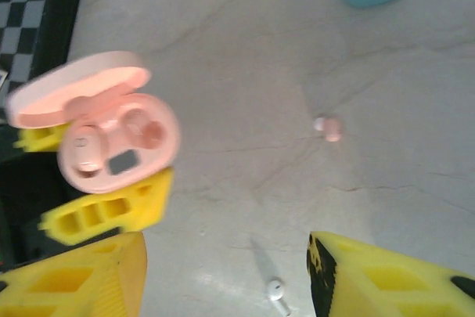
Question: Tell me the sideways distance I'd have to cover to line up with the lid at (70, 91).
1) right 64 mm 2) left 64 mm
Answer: 2

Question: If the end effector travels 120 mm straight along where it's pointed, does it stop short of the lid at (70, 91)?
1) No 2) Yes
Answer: 1

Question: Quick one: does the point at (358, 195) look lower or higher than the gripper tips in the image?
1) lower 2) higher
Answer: 2

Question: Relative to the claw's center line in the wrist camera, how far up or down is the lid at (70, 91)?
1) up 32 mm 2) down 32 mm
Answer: 1

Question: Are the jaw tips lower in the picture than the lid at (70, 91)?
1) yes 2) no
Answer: 1

